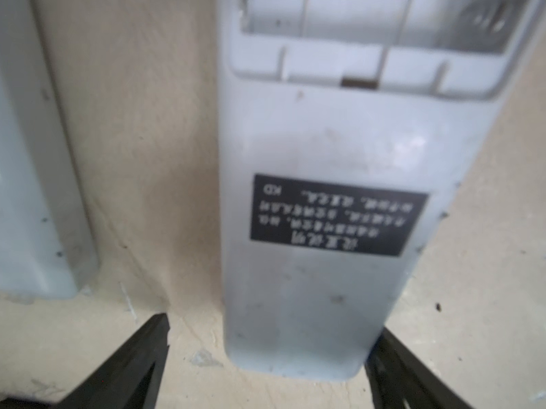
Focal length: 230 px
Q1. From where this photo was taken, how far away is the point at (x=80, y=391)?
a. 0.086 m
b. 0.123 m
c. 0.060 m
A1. c. 0.060 m

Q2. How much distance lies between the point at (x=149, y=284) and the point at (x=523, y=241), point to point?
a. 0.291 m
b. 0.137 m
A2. b. 0.137 m

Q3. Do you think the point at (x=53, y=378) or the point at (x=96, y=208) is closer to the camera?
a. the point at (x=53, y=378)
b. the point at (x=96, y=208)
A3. b. the point at (x=96, y=208)

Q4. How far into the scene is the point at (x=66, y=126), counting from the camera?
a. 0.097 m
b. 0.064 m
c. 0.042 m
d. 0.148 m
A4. b. 0.064 m

